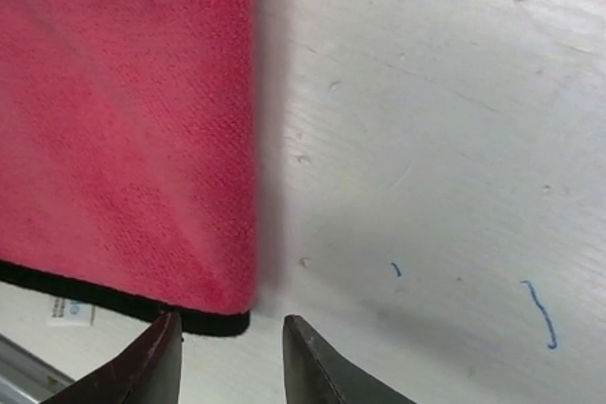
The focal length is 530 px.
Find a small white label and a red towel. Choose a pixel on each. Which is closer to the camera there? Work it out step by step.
Small white label: at (66, 313), depth ≈ 22.7 cm
Red towel: at (86, 58), depth ≈ 17.6 cm
Compare the depths: 17.6 < 22.7
Closer: red towel
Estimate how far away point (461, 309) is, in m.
0.169
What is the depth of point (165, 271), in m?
0.196
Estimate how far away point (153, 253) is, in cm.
19.6
